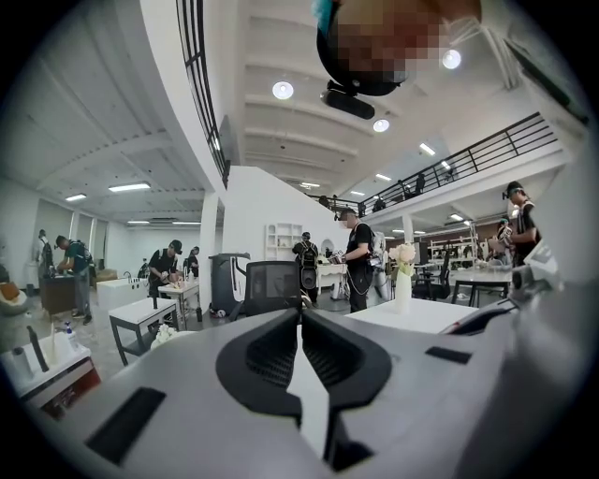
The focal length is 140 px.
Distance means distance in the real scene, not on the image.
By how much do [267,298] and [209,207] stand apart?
2.593 metres

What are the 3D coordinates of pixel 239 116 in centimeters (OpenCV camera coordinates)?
(-199.3, -413.1, 368.3)

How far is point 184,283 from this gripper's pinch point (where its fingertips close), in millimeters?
2950

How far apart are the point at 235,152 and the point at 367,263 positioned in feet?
19.441

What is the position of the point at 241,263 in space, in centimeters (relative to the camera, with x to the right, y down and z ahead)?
(-107.2, 46.5, 252.3)

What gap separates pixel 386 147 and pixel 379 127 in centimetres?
246.4

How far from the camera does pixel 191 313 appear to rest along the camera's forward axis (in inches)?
86.58

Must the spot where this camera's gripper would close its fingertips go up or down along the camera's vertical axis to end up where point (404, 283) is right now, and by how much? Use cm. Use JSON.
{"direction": "down", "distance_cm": 14.8}

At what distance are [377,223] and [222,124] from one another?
7.252 metres

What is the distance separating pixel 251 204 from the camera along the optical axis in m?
3.852

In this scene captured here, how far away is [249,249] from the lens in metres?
3.662

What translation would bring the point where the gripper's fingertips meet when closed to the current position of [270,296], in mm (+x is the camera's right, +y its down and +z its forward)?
(-245, 446, 1054)

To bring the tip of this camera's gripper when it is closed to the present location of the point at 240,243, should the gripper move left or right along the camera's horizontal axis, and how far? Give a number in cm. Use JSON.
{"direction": "left", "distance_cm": 156.7}

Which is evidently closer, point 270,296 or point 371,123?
point 270,296

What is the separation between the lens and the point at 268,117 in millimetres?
4639

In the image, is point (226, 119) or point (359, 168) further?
point (359, 168)

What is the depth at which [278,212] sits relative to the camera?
13.199ft

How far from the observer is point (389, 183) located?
25.988 feet

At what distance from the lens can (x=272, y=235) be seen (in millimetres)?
3809

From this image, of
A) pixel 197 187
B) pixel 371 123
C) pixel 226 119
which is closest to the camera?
pixel 197 187

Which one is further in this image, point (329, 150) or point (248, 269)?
point (329, 150)

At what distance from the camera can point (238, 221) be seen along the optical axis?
3704mm

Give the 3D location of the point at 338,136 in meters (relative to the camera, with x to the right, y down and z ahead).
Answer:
(1.877, -4.818, 5.658)

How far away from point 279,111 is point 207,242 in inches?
215.70

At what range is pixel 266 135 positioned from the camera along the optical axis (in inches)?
211.56

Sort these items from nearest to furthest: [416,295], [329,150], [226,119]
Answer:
[416,295] → [226,119] → [329,150]

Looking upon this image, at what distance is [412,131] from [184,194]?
8216 millimetres
